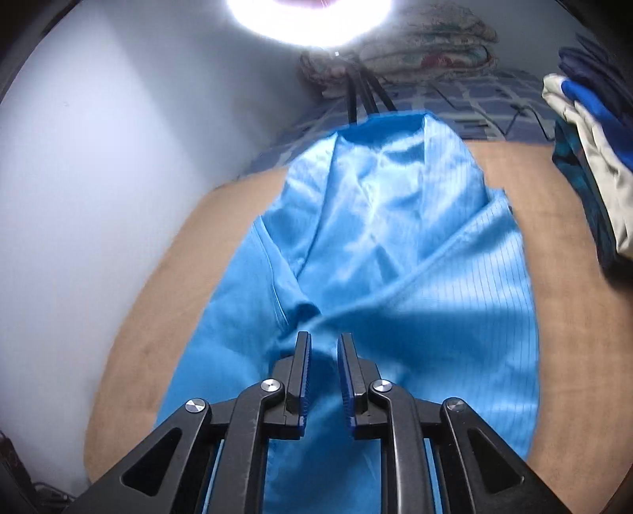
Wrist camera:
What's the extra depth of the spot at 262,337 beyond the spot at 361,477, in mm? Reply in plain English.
The spot at 262,337 is 86 mm farther back.
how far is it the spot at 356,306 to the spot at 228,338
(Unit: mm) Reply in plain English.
Best guess: 114 mm.
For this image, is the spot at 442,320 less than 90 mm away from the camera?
No
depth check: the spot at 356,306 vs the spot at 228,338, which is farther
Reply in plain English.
The spot at 228,338, by depth.
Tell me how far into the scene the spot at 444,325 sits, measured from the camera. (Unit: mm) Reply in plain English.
That's 128 mm.
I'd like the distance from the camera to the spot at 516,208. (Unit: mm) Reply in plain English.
153 mm.
